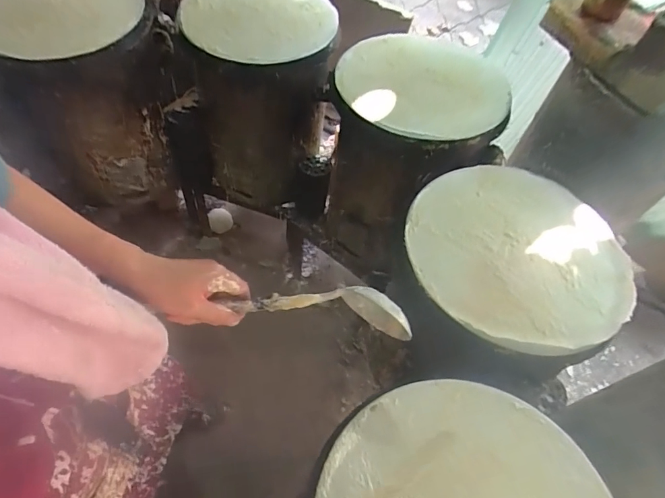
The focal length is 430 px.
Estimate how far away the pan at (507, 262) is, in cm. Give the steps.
Edges: (409, 260), (631, 260)
True size ~ 38.5 cm
Size in the image = 631 - 409 = 222 px
Distance from the camera = focal length * true size / size in the image = 430 * 38.5 / 222 = 74.6 cm
